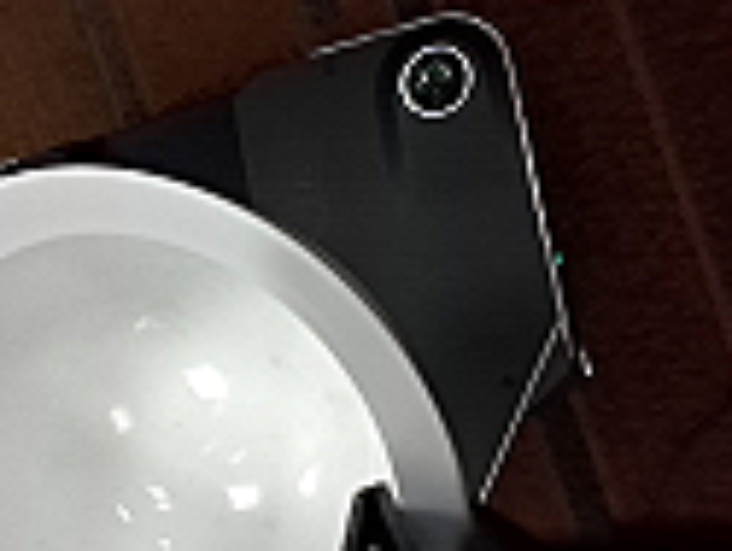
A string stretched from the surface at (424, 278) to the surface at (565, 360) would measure twelve centimetres.
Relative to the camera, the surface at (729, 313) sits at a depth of sixty-one centimetres.
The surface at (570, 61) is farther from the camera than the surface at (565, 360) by twenty-one centimetres.
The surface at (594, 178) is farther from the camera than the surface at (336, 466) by forty-seven centimetres.
